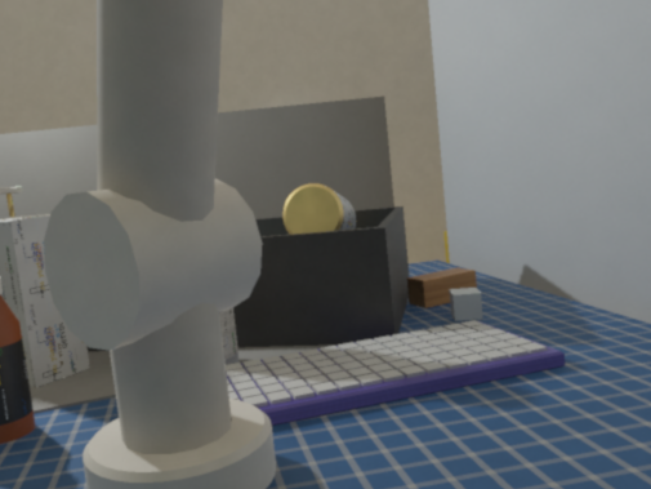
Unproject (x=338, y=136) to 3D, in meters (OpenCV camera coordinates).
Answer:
(0.026, -0.230, 1.339)

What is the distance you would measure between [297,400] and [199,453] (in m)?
0.138

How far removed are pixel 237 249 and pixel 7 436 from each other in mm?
273

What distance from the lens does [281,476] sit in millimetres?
398

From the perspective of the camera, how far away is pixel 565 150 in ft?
2.638

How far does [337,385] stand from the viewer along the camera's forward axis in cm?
51.0

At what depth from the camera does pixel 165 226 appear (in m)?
0.337

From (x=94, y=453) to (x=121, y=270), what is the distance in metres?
0.125

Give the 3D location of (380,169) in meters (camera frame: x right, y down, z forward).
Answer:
(0.117, -0.161, 1.368)

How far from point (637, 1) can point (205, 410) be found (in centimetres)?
58.7

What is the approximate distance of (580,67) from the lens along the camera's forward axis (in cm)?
75.5

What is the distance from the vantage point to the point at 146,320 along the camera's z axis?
332 mm

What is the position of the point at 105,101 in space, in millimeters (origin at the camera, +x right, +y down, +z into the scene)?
(-120, -78, 332)

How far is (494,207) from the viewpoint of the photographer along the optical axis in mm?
993

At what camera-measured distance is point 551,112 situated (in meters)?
0.822

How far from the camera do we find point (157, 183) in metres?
0.336

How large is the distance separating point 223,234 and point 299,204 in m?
0.390

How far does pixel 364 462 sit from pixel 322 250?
28.2 centimetres
